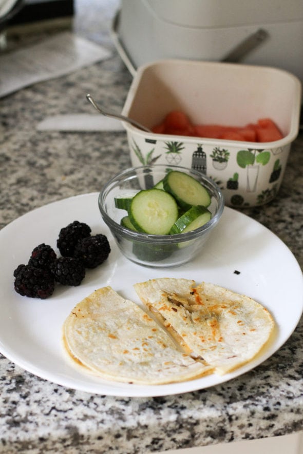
required jaw opening for the cucumber slice at (153, 212) (cm) = 4.2
the blackberry at (33, 281) overall length (cm) = 3.5
sensor-to-folded tortilla at (125, 342) distance (cm) = 66.4
the glass bowl grasp width (cm) = 10.1
the blackberry at (33, 281) width across (cm) = 2.5
